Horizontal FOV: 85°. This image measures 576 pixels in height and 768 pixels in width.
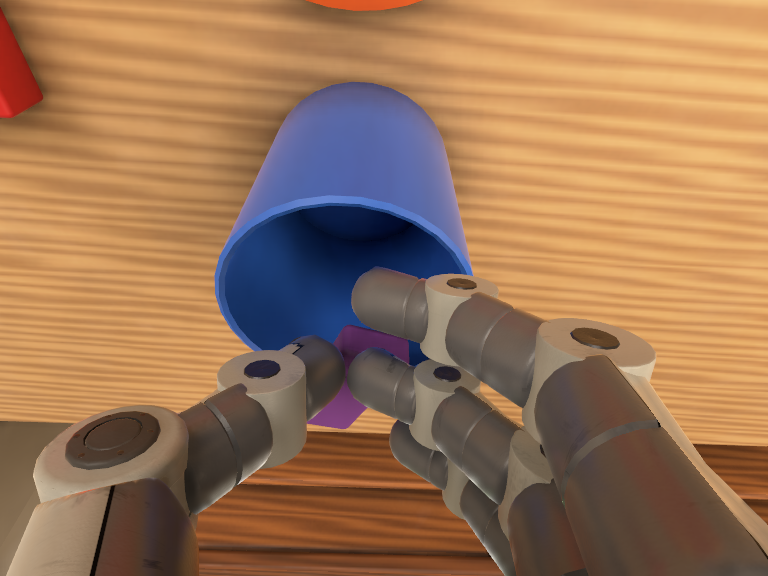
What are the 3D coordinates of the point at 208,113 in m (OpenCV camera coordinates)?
(-0.101, -0.101, 0.244)

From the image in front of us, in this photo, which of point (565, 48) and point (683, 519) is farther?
point (565, 48)

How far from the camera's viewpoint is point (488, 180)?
0.271 meters

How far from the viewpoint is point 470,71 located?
22.7 centimetres

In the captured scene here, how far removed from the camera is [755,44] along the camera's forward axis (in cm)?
21.7

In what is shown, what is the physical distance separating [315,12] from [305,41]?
0.047 ft

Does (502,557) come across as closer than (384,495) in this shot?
Yes

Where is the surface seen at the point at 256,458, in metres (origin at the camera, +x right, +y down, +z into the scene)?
(-0.034, 0.045, 0.112)

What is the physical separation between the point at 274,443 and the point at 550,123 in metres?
0.228

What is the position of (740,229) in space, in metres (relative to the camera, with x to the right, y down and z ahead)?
(0.249, -0.041, 0.295)

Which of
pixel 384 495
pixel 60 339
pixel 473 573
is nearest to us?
pixel 60 339

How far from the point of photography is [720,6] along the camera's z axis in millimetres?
206

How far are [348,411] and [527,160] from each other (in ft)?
0.604

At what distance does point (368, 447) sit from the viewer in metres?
0.519

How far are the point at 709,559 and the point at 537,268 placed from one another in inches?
11.55

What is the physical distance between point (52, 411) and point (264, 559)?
0.285m

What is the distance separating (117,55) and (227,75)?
57 mm

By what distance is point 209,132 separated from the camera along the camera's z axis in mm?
252

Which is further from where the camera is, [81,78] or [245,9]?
[81,78]

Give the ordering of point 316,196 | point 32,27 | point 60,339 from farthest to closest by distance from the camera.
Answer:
1. point 60,339
2. point 32,27
3. point 316,196

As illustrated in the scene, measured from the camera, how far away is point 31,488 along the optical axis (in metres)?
1.561

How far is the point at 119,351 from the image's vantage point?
15.54 inches

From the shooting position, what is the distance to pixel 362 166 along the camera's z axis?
0.160 metres
